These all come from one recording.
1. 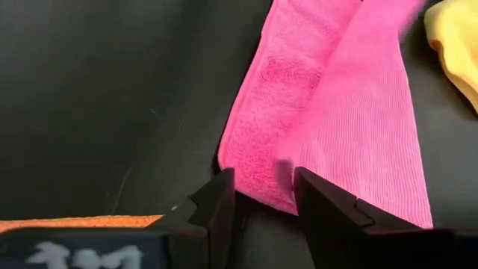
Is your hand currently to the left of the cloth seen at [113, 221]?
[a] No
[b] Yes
a
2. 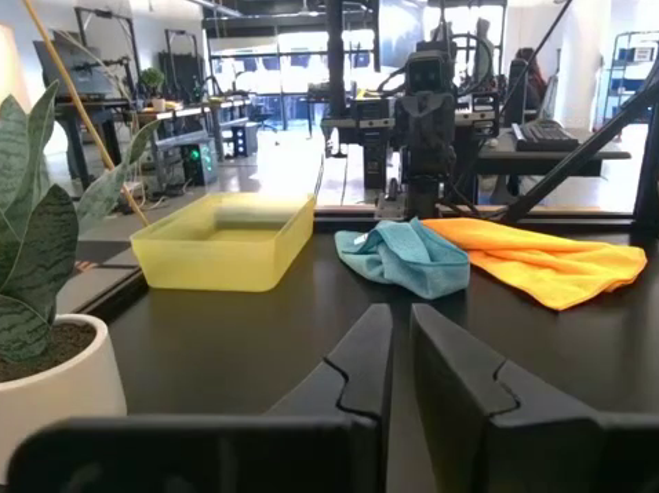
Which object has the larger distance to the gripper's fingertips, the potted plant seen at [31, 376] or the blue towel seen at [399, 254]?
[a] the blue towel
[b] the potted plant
a
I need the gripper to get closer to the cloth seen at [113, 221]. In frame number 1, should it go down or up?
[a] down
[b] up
a
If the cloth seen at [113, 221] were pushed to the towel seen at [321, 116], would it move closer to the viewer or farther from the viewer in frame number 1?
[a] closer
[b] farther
b
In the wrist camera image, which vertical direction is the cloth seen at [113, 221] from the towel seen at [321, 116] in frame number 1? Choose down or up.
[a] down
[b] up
a
